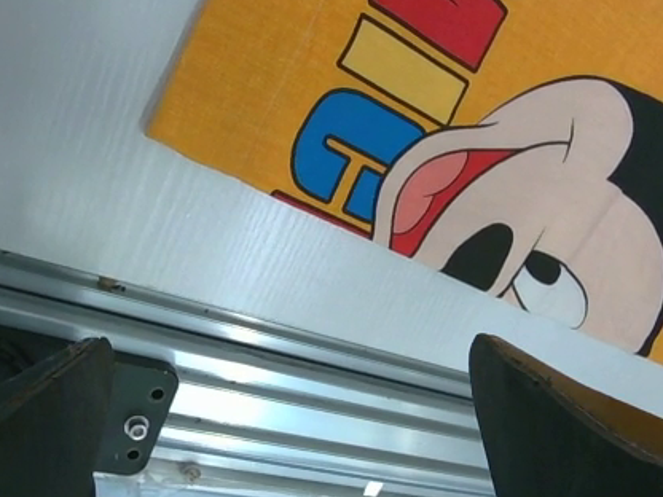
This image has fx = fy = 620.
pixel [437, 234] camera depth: 361 mm
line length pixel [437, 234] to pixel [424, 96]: 80 mm
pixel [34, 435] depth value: 100 mm
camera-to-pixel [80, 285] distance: 297 mm
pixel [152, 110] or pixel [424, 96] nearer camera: pixel [152, 110]
